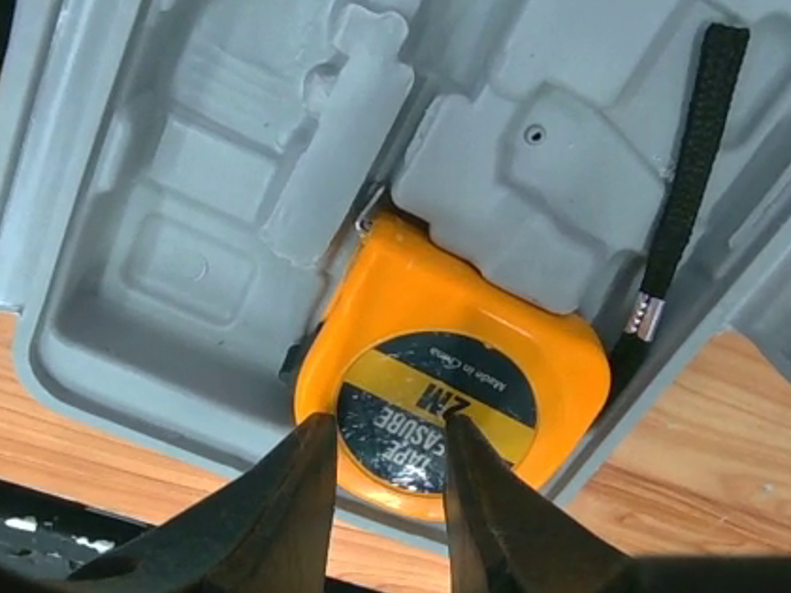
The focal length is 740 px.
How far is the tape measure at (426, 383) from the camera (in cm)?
15.3
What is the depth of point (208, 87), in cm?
13.2
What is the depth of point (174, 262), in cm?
15.1
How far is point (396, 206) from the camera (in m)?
0.138
